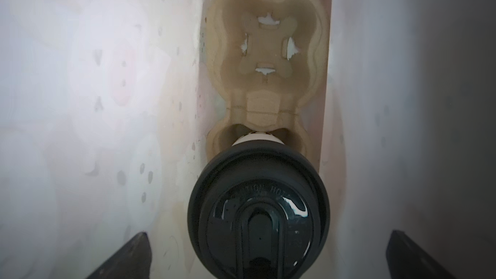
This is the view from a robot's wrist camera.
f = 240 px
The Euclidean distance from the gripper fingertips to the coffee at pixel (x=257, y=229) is 0.045 meters.
